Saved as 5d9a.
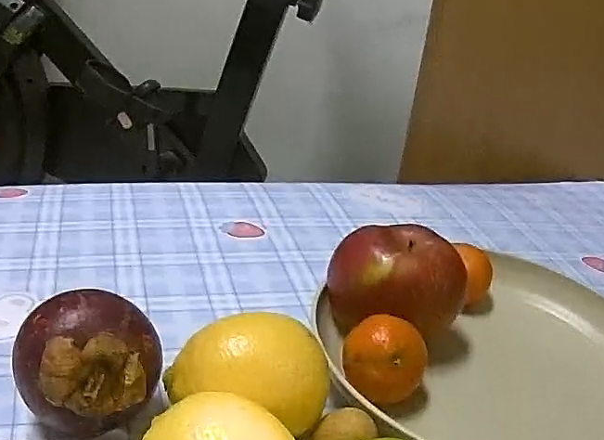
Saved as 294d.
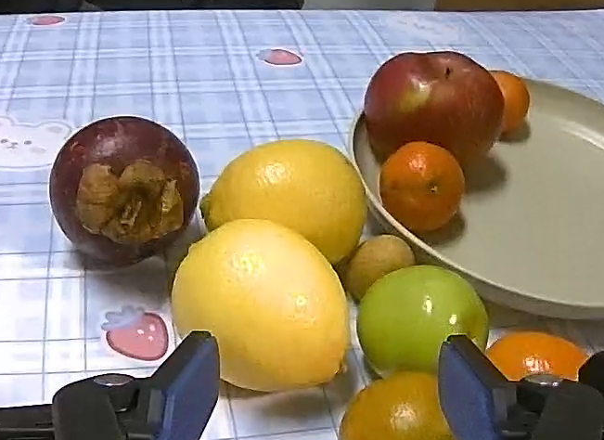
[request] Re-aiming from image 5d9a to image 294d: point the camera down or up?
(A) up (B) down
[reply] B
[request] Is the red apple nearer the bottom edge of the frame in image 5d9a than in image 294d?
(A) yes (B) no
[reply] A
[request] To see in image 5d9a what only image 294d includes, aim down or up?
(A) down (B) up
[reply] A
